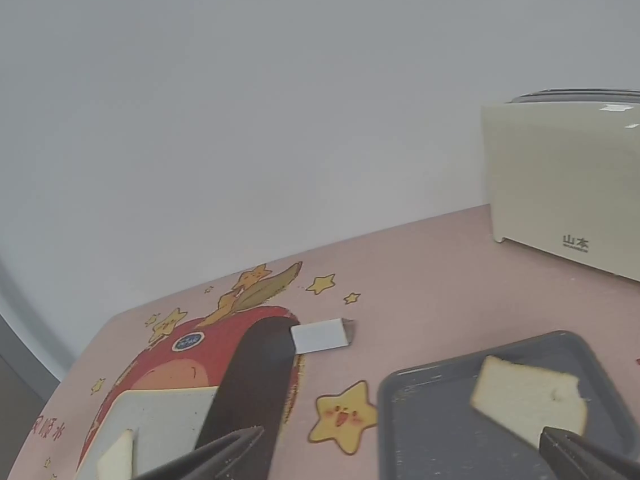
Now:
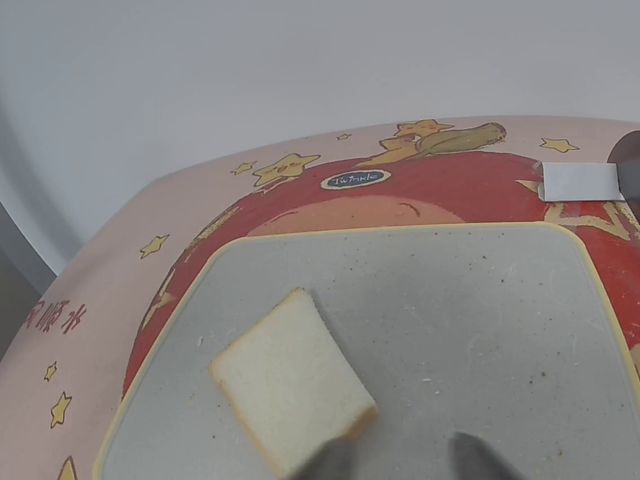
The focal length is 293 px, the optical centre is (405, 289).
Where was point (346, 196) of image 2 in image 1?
[177, 358]
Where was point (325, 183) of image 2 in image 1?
[174, 345]
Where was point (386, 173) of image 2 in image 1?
[203, 336]
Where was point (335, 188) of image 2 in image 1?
[176, 351]
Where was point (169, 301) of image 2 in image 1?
[96, 427]
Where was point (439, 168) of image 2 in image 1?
[228, 330]
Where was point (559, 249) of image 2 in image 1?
hidden
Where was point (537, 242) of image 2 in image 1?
hidden
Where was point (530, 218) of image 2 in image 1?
hidden
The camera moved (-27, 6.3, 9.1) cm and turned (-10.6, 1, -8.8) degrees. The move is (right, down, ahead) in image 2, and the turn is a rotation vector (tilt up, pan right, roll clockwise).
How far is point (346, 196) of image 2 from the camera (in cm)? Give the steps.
In image 1: (177, 358)
Lens distortion: too large to triangulate
Depth: about 23.9 cm
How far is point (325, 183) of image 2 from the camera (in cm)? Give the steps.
In image 1: (174, 345)
Lens distortion: too large to triangulate
Depth: about 26.3 cm
